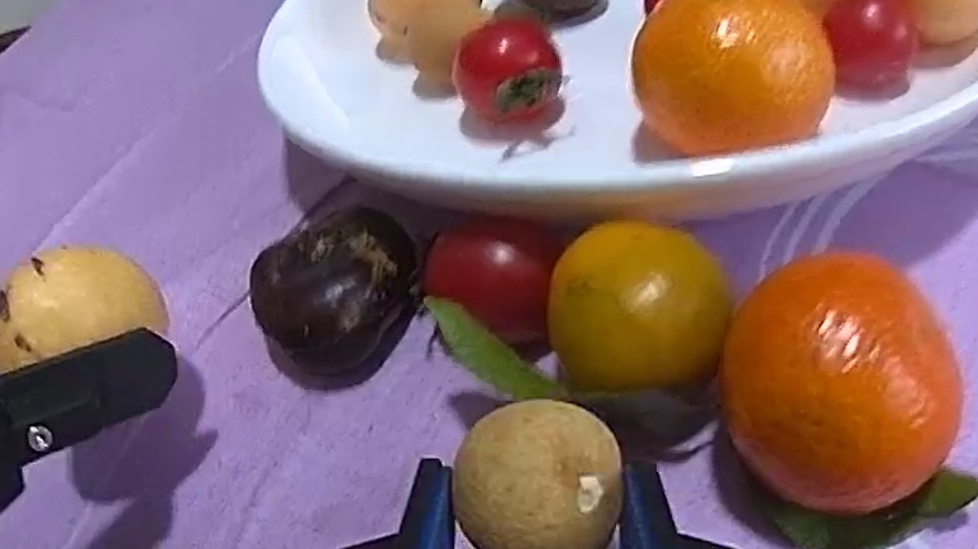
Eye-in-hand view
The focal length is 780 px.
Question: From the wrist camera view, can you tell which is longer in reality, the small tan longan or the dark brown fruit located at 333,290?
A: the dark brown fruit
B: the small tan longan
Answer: A

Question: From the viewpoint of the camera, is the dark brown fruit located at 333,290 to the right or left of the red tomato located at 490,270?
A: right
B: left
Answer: B

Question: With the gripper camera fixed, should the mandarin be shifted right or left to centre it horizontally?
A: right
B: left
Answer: B

